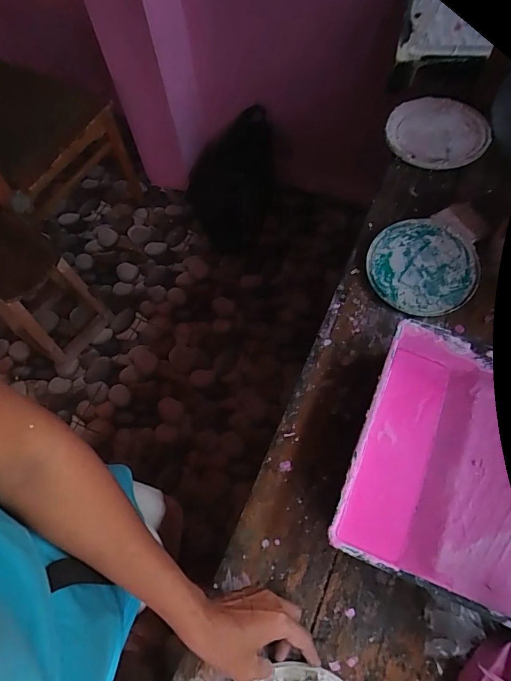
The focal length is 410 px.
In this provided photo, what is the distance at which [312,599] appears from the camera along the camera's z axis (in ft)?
1.500

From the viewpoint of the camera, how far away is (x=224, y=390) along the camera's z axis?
132.4cm

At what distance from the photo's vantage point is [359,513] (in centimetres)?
48.5

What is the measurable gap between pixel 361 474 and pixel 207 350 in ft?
3.087

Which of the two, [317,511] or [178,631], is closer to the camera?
[178,631]

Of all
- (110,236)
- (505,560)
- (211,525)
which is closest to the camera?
(505,560)

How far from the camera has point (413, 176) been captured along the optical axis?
0.711 m

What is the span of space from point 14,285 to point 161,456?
2.057 feet

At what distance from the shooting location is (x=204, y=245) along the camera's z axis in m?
1.617

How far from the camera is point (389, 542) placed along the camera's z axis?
45.9 centimetres

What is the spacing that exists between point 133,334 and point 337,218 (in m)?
0.886

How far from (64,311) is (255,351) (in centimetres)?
72.1

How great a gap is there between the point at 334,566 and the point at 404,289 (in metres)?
0.382

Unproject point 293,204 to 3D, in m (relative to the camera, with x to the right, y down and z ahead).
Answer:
(0.149, -0.538, 1.630)

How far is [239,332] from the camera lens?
1.422 meters

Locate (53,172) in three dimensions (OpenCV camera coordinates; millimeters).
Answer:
(-565, -468, 1151)

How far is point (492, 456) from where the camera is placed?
1.551ft

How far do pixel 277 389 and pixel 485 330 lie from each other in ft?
2.590

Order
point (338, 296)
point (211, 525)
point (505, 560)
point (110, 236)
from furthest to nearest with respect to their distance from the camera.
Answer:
point (110, 236) > point (211, 525) > point (338, 296) > point (505, 560)

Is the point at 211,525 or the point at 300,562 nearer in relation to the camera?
the point at 300,562

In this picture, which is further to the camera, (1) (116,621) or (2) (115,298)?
(2) (115,298)

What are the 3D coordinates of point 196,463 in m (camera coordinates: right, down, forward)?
(-0.176, 0.369, 1.233)

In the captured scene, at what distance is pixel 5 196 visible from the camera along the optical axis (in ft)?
3.874
